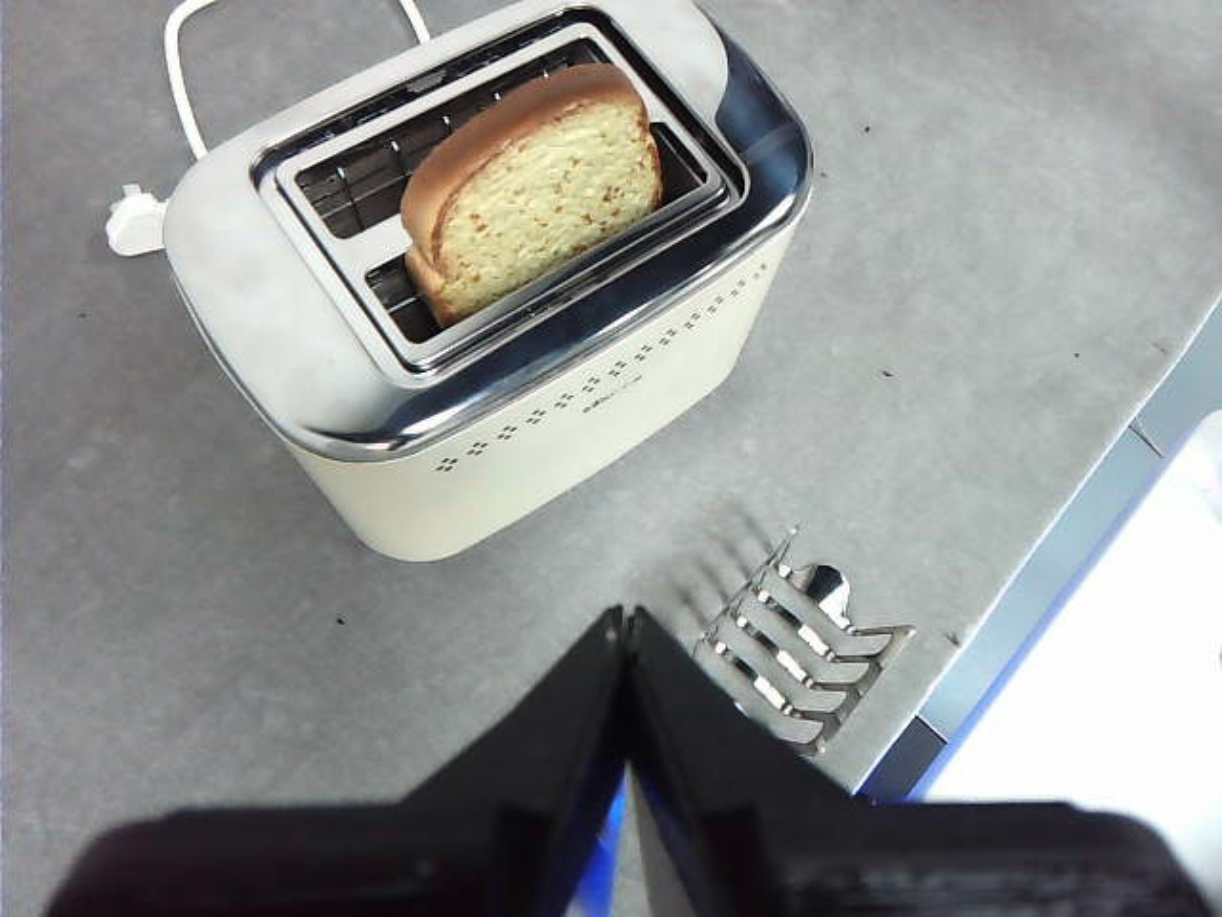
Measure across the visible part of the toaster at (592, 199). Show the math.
True size ≈ 24.8 cm
Endpoints: (251, 402), (777, 90)
Size in the image = √((777 - 251)² + (402 - 90)²) = 612 px
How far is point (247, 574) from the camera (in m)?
0.463
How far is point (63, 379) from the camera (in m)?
0.492
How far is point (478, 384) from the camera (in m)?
0.313
